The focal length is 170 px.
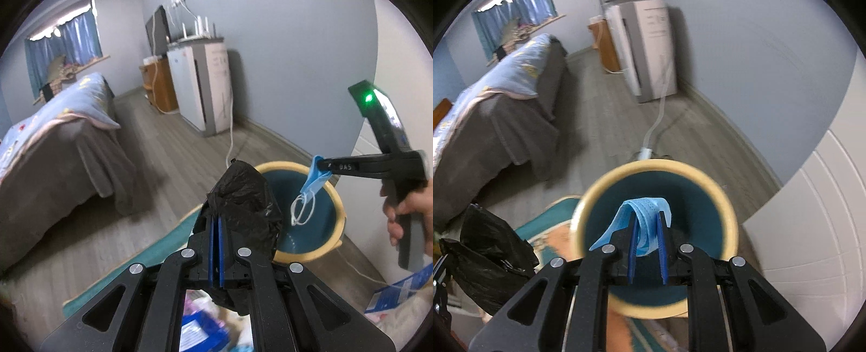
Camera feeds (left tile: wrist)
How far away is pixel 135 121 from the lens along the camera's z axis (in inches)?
55.07

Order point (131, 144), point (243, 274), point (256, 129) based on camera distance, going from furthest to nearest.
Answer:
point (131, 144)
point (256, 129)
point (243, 274)

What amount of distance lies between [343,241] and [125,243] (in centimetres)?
86.3

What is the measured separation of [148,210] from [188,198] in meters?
0.185

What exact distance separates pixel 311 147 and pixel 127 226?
893 millimetres

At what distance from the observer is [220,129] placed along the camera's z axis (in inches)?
40.42

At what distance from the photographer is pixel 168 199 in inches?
27.83

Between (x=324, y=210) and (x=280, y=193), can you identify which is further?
(x=280, y=193)

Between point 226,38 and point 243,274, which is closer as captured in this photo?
point 243,274

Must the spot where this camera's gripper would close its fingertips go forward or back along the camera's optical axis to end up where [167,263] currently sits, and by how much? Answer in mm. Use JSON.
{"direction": "back", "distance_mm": 62}

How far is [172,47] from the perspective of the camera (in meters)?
0.742

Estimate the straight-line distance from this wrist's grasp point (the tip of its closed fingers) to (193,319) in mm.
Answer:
175

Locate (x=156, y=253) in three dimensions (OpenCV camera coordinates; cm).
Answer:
(-12.0, 15.0, 29.7)

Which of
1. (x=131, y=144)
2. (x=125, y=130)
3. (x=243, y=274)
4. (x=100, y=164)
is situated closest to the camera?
(x=243, y=274)

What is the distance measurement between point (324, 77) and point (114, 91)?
121.09 inches

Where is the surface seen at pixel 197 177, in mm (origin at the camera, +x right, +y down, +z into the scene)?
(-93, -7, 784)

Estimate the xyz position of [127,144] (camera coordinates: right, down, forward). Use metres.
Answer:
(-0.668, -0.255, 1.100)

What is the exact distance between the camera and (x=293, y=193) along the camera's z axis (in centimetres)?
44.4

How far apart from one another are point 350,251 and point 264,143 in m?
0.719

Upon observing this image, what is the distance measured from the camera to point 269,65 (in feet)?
2.047

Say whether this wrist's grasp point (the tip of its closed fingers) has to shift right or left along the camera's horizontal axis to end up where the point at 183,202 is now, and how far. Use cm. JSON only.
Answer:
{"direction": "left", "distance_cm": 14.2}

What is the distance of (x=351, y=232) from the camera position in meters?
0.444

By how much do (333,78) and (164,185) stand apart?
0.857 m

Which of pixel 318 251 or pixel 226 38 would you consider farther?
pixel 226 38

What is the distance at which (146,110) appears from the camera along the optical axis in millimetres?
1549

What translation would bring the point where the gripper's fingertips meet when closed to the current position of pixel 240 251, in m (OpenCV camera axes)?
(0.012, 0.002, -0.052)

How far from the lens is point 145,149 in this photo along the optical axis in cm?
101.9
